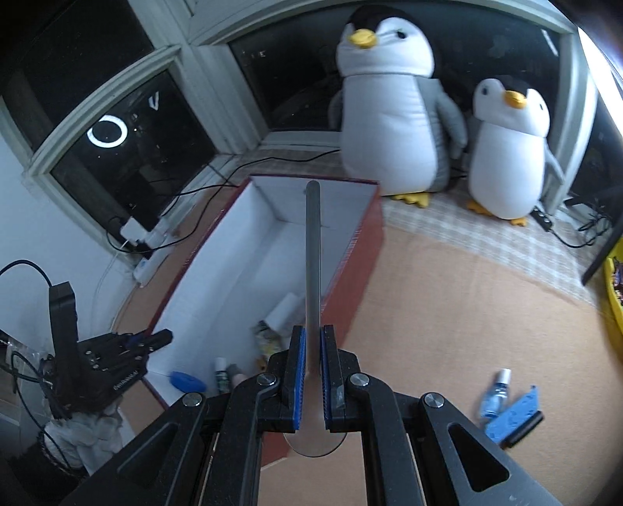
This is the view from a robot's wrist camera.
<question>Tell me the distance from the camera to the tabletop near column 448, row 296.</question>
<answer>Its depth is about 10.1 inches.</answer>
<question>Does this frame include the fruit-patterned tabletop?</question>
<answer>No</answer>
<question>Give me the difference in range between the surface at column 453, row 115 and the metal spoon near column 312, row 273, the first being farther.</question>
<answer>Close to 3.4 inches.</answer>
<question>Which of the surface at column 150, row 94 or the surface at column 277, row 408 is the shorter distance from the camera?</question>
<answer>The surface at column 277, row 408, it seems.</answer>
